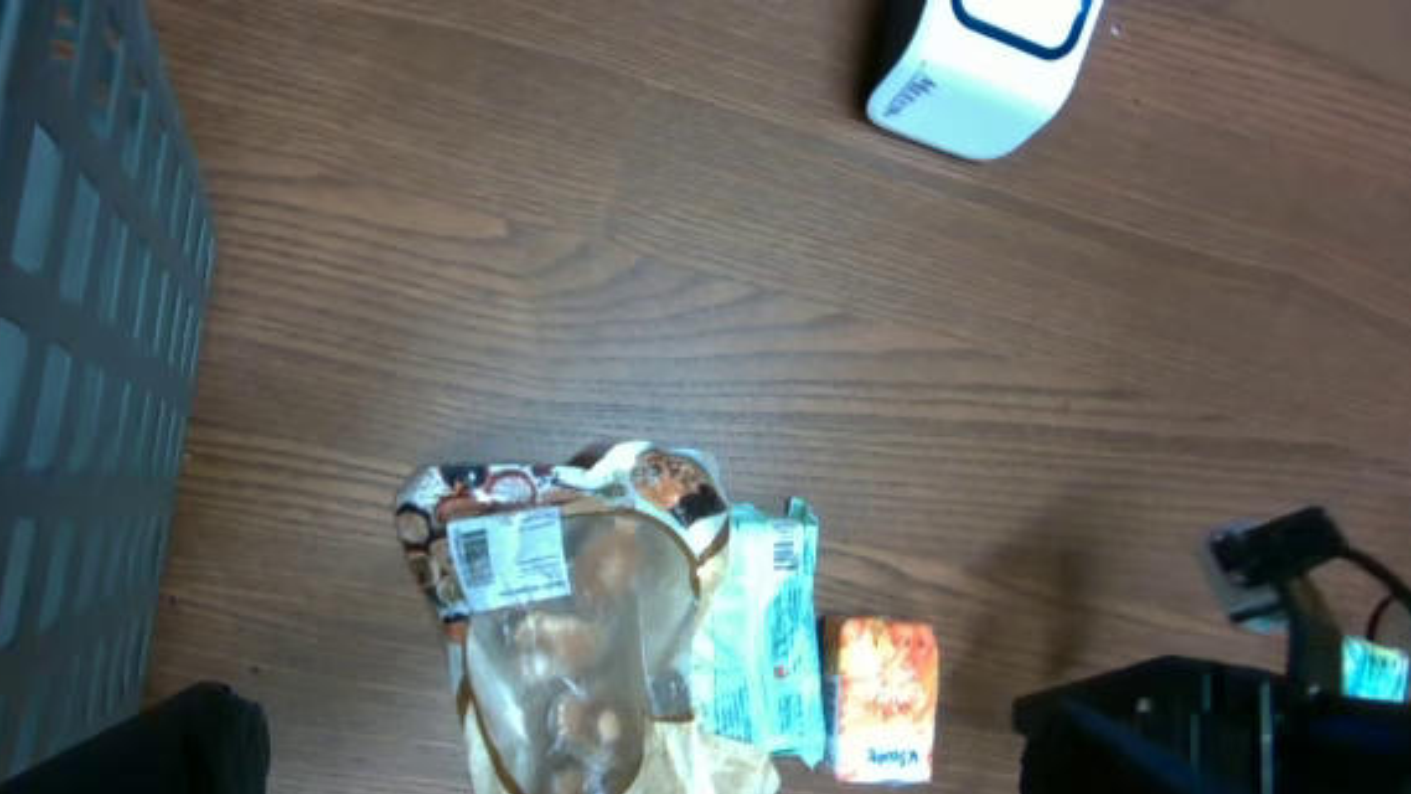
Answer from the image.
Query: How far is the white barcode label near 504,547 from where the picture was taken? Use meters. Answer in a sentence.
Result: The white barcode label near 504,547 appears at a camera distance of 0.341 meters.
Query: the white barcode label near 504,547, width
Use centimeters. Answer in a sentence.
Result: To fit around the white barcode label near 504,547, the fingers should spread 4.6 centimeters.
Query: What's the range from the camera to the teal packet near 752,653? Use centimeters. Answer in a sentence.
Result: The range from the camera to the teal packet near 752,653 is 37.4 centimeters.
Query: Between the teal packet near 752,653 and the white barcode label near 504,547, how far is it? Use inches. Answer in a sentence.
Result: Measured in 3D, the distance from the white barcode label near 504,547 to the teal packet near 752,653 is 5.0 inches.
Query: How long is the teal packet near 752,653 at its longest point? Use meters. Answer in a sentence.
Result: The physical length of the teal packet near 752,653 comes to roughly 0.109 meters.
